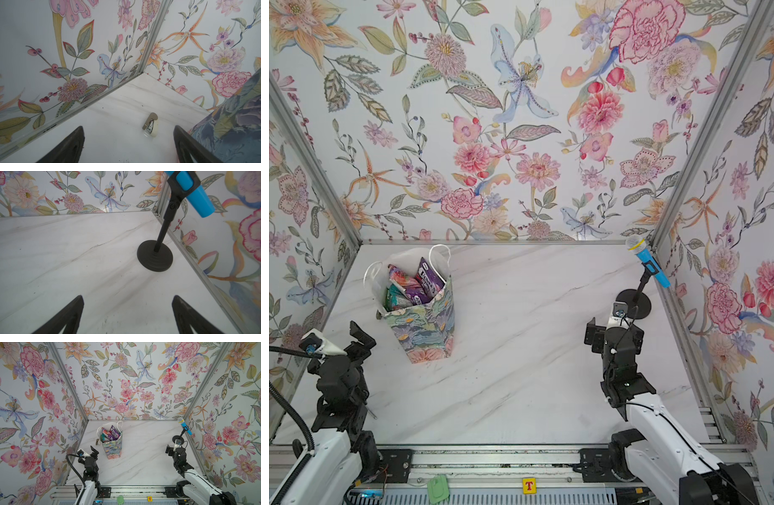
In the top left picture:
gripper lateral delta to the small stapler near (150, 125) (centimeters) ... 6.7 to the right
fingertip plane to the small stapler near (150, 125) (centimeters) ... 12.7
